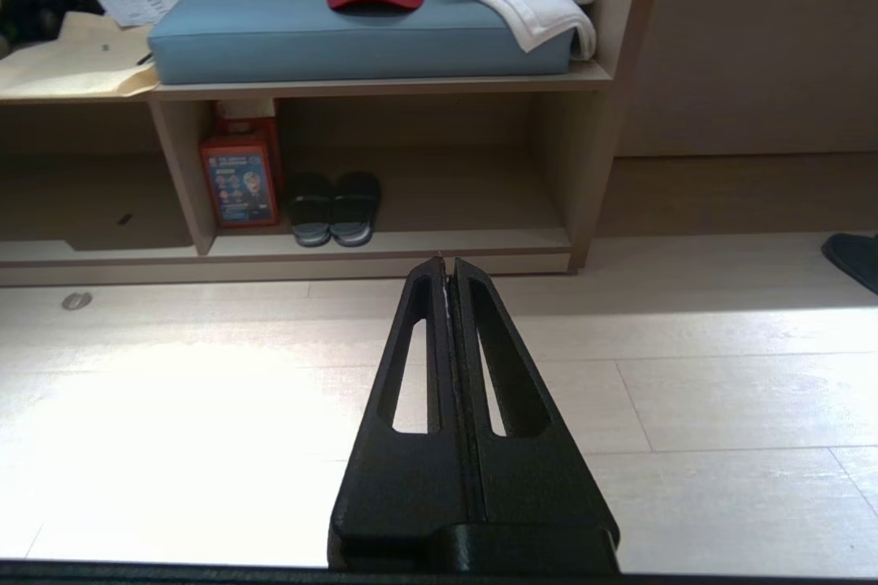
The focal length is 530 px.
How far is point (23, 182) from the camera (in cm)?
136.1
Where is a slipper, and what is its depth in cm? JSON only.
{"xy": [357, 192], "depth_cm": 124.8}
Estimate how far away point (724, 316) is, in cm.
107.1
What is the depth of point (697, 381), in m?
0.953
